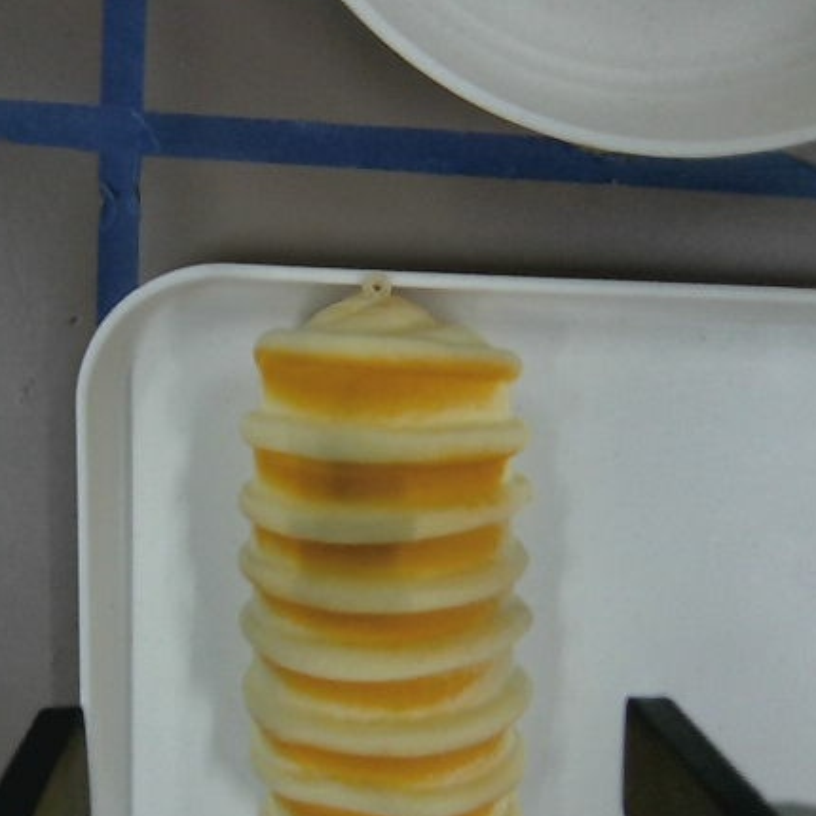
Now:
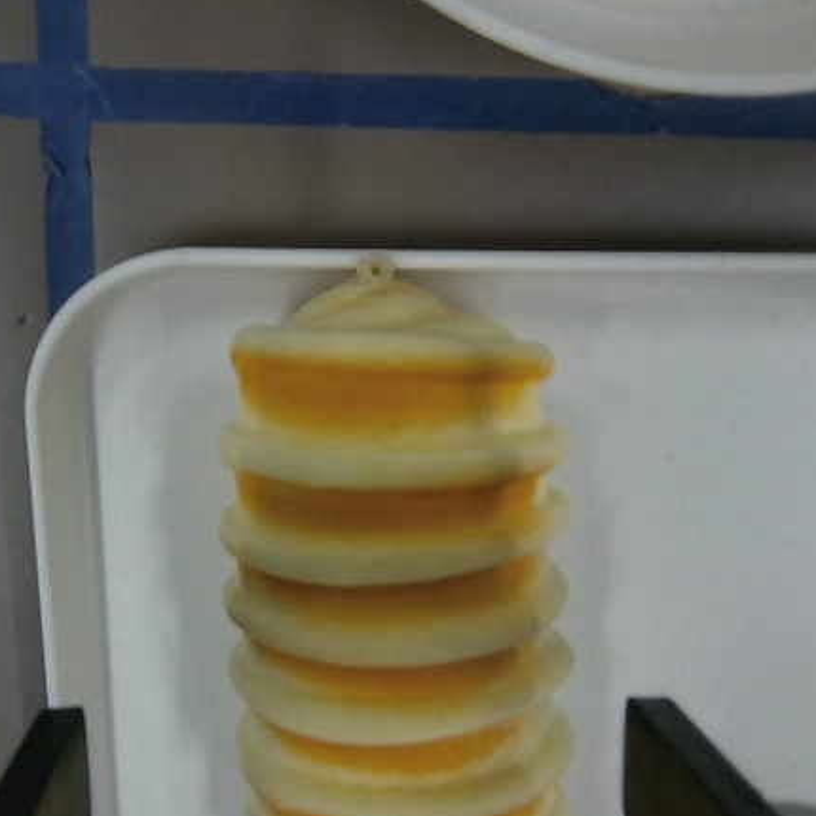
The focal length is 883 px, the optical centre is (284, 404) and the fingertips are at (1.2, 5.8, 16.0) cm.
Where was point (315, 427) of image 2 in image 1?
[326, 412]
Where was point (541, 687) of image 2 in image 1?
[504, 639]
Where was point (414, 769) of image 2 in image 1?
[397, 704]
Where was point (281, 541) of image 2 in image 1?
[292, 507]
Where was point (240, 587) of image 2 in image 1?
[254, 547]
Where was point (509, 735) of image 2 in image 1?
[477, 678]
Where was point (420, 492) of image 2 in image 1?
[410, 466]
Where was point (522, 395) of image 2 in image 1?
[495, 392]
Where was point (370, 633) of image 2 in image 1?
[364, 584]
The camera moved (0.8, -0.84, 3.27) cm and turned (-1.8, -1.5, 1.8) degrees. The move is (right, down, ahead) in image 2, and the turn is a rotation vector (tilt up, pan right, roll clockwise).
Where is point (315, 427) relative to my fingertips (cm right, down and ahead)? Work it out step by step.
Match in image 1: (326, 412)
Lens distortion: small
Without the rotation = (326, 412) rotated by (1.8, 1.5, -1.8) degrees = (349, 383)
Parallax in y = 383 - 427 = -44 px
Pixels from centre = 383 - 404 = -21 px
Depth = (focal length * move down - pixels from centre * move ahead) / parallax = (883 * (-0.84) - (-21) * 3.27) / (-44) = (-741.72 - (-68.67)) / (-44) = -673.05 / (-44) = 15.3 cm
Right of the camera = (x - centre x) * depth / focal length = (315 - 284) * 15.3 / 883 = 0.5 cm
Down from the camera = (y - centre y) * depth / focal length = (427 - 404) * 15.3 / 883 = 0.4 cm
Offset = (right, down, depth) - fingertips = (0.5, 0.4, 15.3) - (1.2, 5.8, 16.0) = (-0.7, -5.4, -0.7) cm
Between the fingers? no
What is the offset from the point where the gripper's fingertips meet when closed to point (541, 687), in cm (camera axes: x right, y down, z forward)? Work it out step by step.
Match in image 1: (504, 639)
Lens distortion: small
Without the rotation = (504, 639) rotated by (1.8, 1.5, -1.8) degrees = (534, 604)
Parallax in y = 604 - 687 = -83 px
Pixels from centre = 604 - 404 = 200 px
Depth = (focal length * move down - pixels from centre * move ahead) / parallax = (883 * (-0.84) - 200 * 3.27) / (-83) = (-741.72 - 654) / (-83) = -1395.72 / (-83) = 16.8 cm
Right of the camera = (x - centre x) * depth / focal length = (541 - 284) * 16.8 / 883 = 4.9 cm
Down from the camera = (y - centre y) * depth / focal length = (687 - 404) * 16.8 / 883 = 5.4 cm
Offset = (right, down, depth) - fingertips = (4.9, 5.4, 16.8) - (1.2, 5.8, 16.0) = (3.7, -0.4, 0.8) cm
Between the fingers? maybe
